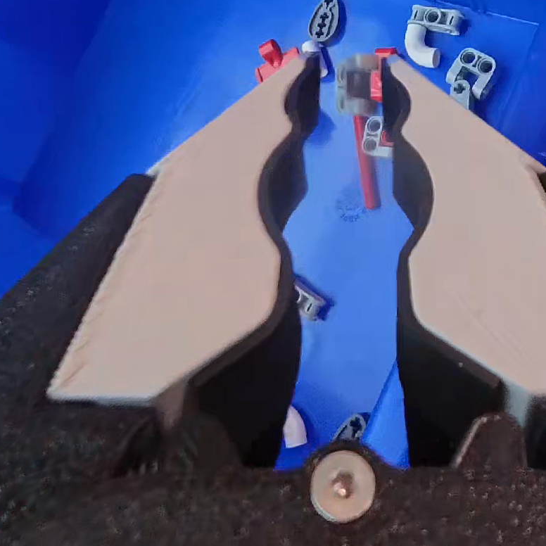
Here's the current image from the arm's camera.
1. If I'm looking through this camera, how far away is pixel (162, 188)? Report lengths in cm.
10
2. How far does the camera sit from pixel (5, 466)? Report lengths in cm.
7
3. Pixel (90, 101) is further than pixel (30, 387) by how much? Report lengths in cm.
26
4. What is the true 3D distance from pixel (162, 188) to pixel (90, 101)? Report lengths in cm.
27
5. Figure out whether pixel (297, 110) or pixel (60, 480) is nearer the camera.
pixel (60, 480)
